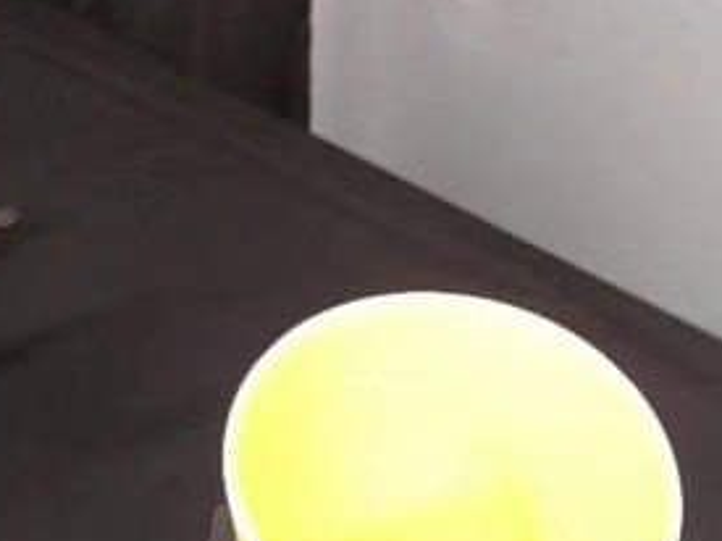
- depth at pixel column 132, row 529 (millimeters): 375
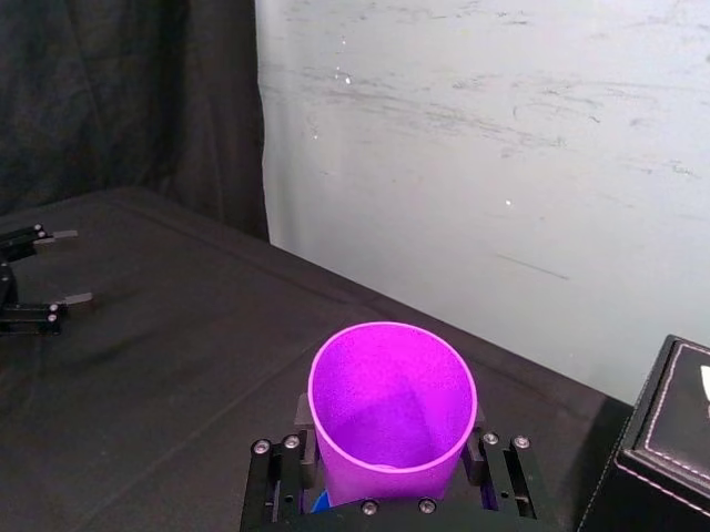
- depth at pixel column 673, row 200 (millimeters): 503
